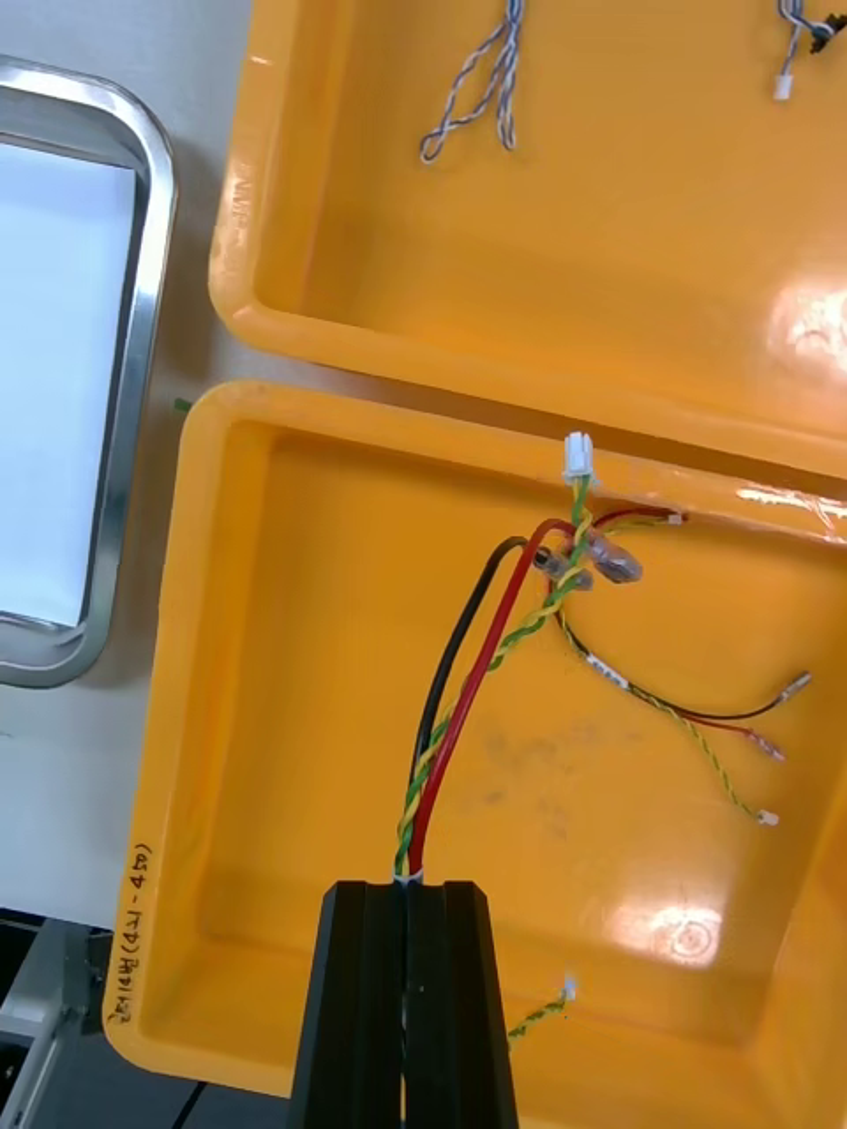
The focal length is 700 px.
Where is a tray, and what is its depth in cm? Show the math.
Position in the image: (152, 194)
Edge pixels: (88, 78), (88, 669)
Span in pixels = 669 − 78 = 591 px
True span ≈ 24.0 cm
Distance = focal length × true span ÷ span in pixels = 700 × 24.0 ÷ 591 = 28.4 cm
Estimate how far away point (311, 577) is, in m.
0.331
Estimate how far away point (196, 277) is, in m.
0.309
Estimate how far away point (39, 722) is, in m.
0.353
